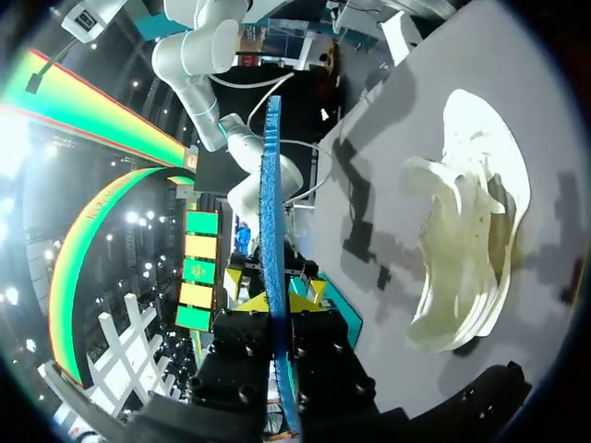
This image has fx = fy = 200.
If you measured from the camera, how much farther would pixel (172, 307) be than pixel (161, 325)?
=> 0.85m
Pixel (175, 339) vs pixel (296, 289): how much deeper into the scene is the first?
=> 5.20m
Taking pixel (196, 172) as the reference, how far behind it is pixel (221, 233) in depth?
=> 4.76m
Can you estimate how far pixel (161, 325) is from pixel (291, 173)?
=> 7.86m
